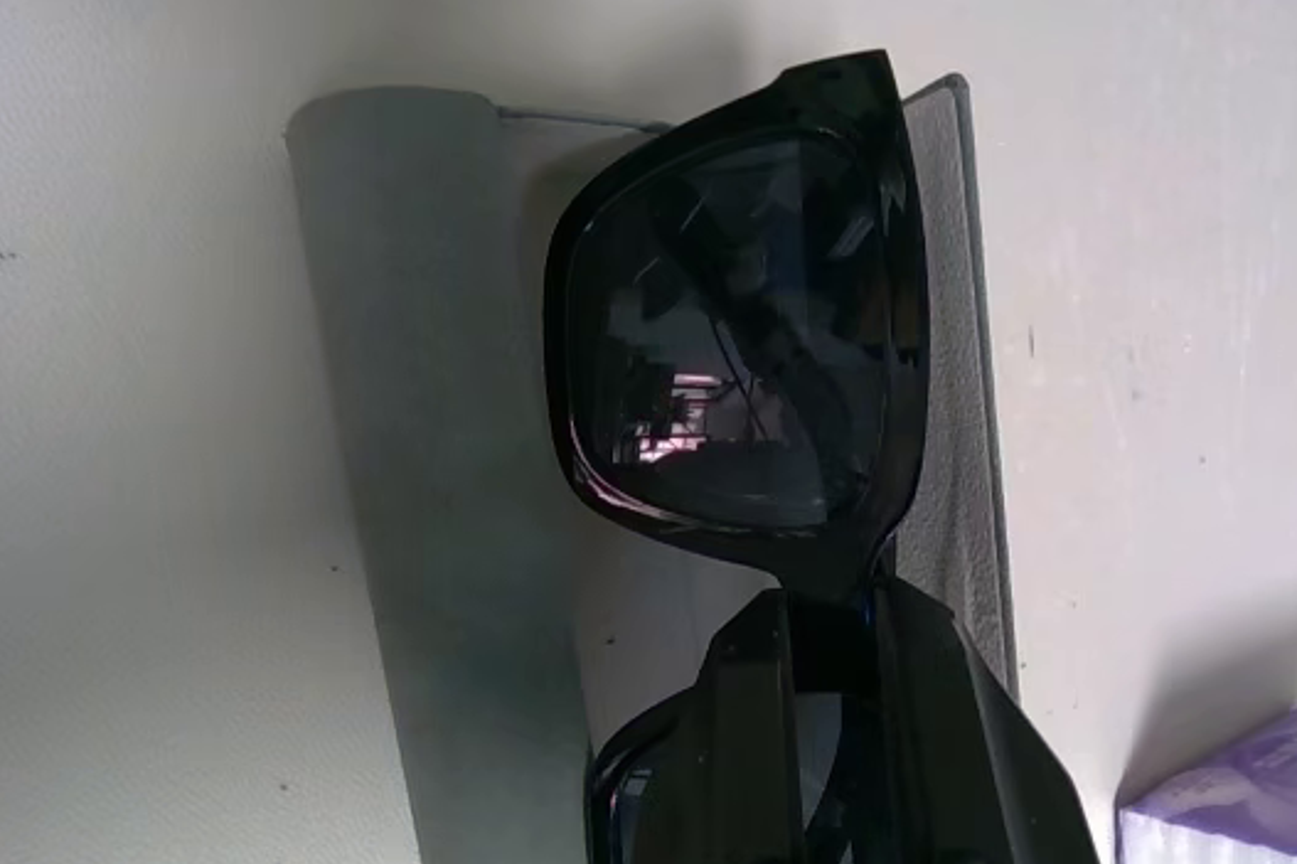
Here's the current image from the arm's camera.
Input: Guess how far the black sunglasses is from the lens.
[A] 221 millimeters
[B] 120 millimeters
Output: B
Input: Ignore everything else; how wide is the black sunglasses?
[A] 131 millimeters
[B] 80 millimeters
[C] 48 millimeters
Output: C
